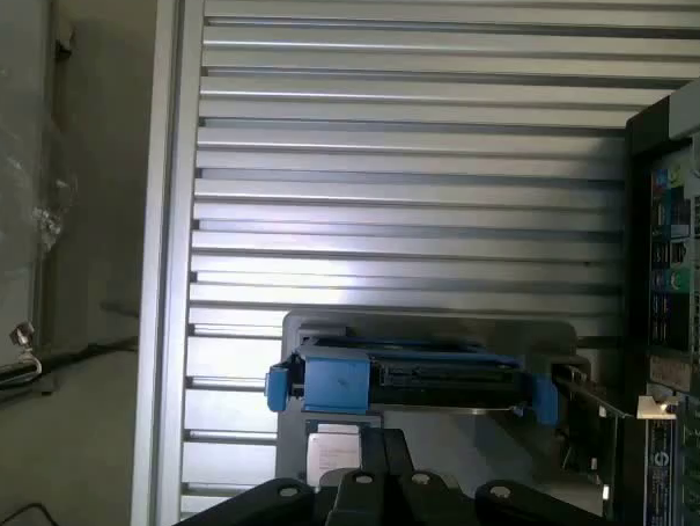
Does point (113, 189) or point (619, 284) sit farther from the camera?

Point (113, 189)

